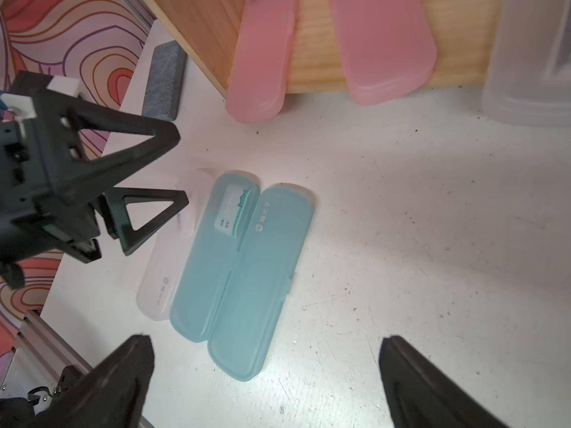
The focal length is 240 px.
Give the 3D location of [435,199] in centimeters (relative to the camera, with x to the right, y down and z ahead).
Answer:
(15.5, -1.4, 26.1)

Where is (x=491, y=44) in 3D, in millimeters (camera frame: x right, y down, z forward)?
(172, -132, 212)

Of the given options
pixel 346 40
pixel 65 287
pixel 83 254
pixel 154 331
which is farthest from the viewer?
pixel 65 287

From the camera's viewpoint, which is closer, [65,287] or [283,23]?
[283,23]

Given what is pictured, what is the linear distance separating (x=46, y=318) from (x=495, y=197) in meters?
0.747

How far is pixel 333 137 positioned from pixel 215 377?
327 mm

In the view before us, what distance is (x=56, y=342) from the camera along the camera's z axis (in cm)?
42.5

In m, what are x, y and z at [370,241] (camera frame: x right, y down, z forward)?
(0.093, 0.029, 0.273)

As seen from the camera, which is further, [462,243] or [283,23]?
[283,23]

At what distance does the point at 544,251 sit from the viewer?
22.1 centimetres

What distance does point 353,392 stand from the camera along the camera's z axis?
0.242 m

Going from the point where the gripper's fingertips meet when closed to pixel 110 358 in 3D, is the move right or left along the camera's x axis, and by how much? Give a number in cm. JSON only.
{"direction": "left", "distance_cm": 5.3}

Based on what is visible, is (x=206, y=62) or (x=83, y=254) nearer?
(x=83, y=254)

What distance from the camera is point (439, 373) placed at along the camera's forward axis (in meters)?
0.077

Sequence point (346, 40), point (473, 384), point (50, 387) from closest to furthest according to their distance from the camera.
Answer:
point (473, 384)
point (346, 40)
point (50, 387)

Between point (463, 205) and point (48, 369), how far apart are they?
689mm

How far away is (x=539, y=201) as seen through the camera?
230mm

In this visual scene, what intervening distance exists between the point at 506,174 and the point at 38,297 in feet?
2.724

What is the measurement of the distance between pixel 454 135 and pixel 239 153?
27.8 centimetres

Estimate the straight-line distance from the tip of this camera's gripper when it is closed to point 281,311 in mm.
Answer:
206

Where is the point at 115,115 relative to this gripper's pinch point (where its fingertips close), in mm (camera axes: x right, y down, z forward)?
(-116, -116, 68)

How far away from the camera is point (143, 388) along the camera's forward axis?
0.284 feet

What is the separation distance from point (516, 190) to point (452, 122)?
0.088 m

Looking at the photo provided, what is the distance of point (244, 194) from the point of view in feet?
1.104

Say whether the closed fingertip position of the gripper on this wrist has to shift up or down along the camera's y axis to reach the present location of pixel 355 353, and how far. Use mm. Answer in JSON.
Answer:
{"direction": "down", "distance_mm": 83}

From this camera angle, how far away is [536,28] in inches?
7.49

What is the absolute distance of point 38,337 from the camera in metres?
0.448
